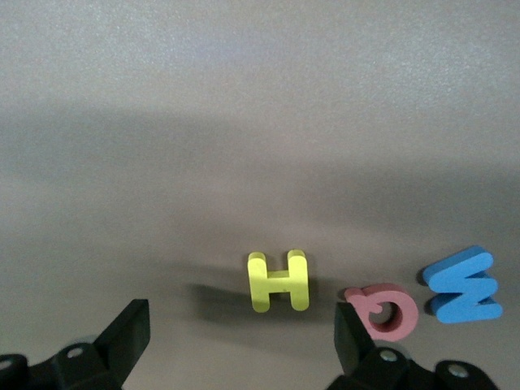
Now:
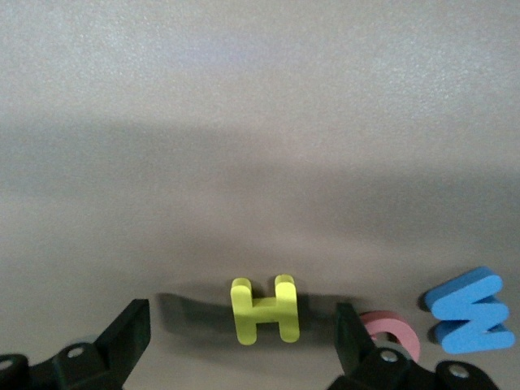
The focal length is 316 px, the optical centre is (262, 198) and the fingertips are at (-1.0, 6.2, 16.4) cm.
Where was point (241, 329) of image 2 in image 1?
[256, 298]
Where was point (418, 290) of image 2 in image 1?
[417, 266]
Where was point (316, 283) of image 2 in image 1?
[325, 258]
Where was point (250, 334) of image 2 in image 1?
[264, 302]
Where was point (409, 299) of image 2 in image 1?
[409, 274]
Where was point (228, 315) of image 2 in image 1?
[245, 285]
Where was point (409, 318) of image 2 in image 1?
[408, 291]
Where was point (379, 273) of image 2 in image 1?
[383, 250]
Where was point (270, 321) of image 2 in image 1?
[282, 291]
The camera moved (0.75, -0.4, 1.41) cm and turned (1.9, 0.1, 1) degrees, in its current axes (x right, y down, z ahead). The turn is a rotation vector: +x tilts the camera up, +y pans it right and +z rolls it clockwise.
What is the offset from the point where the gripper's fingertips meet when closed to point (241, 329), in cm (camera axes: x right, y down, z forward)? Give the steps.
Match in image 1: (256, 298)
Lens distortion: small
Corrected for the turn = (256, 298) rotated by (-1.9, -0.1, -1) degrees = (257, 310)
Shift in y = 310 - 329 = -19 px
Pixels from centre = 310 - 198 = 112 px
Depth = (focal length × move down - pixels from centre × move ahead) / shift = (316 × (-0.4) - 112 × 1.41) / (-19) = (-126.4 - 157.92) / (-19) = -284.32 / (-19) = 15.0 cm
Right of the camera = (x - centre x) × depth / focal length = (241 - 262) × 15.0 / 316 = -1.0 cm
Down from the camera = (y - centre y) × depth / focal length = (329 - 198) × 15.0 / 316 = 6.2 cm
From the fingertips = (right, down, depth) - fingertips = (-1.0, 6.2, 15.0) - (-1.0, 6.2, 16.4) = (0.0, 0.0, -1.4) cm
Would closing now pinch that exact spot? yes
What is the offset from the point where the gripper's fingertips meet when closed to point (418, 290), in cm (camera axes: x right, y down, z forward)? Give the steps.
Match in image 1: (417, 266)
Lens distortion: small
Corrected for the turn = (417, 266) rotated by (-1.9, -0.1, -1) degrees = (419, 274)
Shift in y = 274 - 290 = -16 px
Pixels from centre = 274 - 198 = 76 px
Depth = (focal length × move down - pixels from centre × move ahead) / shift = (316 × (-0.4) - 76 × 1.41) / (-16) = (-126.4 - 107.16) / (-16) = -233.56 / (-16) = 14.6 cm
Right of the camera = (x - centre x) × depth / focal length = (418 - 262) × 14.6 / 316 = 7.2 cm
Down from the camera = (y - centre y) × depth / focal length = (290 - 198) × 14.6 / 316 = 4.3 cm
From the fingertips = (right, down, depth) - fingertips = (7.2, 4.3, 14.6) - (-1.0, 6.2, 16.4) = (8.2, -1.9, -1.8) cm
Would closing now pinch that exact spot? no
